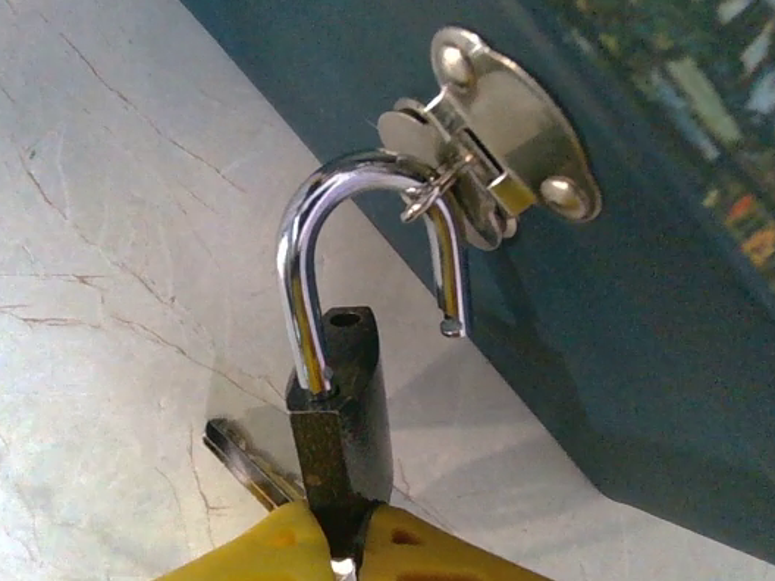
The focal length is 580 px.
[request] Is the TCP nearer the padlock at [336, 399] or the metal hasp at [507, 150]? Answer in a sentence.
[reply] That's the padlock.
